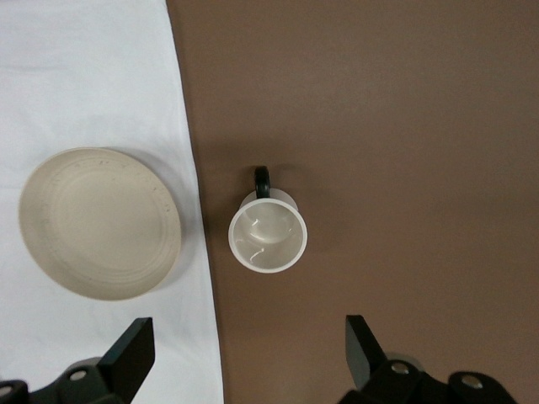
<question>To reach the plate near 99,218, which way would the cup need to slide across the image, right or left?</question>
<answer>left</answer>
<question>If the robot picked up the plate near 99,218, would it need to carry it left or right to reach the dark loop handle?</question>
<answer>right</answer>
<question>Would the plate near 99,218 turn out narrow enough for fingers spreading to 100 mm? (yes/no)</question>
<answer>no</answer>
